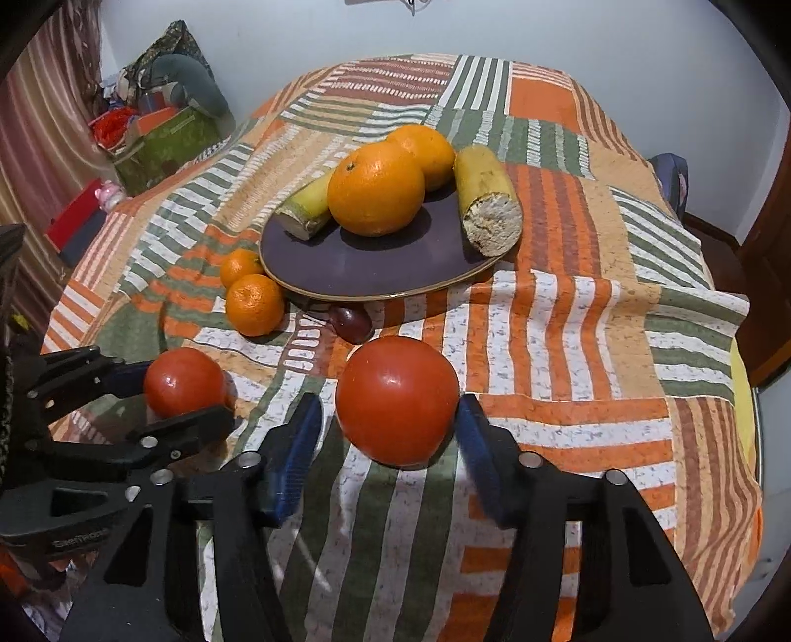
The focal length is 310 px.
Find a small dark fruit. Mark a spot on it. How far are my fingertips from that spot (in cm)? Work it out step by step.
Where the fingertips would meet: pixel (389, 411), depth ≈ 12.9 cm
Small dark fruit: pixel (354, 321), depth ≈ 16.0 cm
Forward = object depth − fingertip depth = 16.0 − 12.9 = 3.1 cm
Right of the fingertips ≈ -1.8 cm
Down from the fingertips ≈ -3.9 cm
Total distance = √(forward² + right² + down²) = √(3.1² + (-1.8)² + (-3.9)²) = 5.3 cm
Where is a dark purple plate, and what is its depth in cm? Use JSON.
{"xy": [356, 266], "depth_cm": 19.2}
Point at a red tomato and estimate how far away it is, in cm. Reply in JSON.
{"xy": [185, 380], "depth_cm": 12.1}
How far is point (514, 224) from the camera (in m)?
0.146
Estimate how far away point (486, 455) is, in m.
0.079
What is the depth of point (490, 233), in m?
0.150
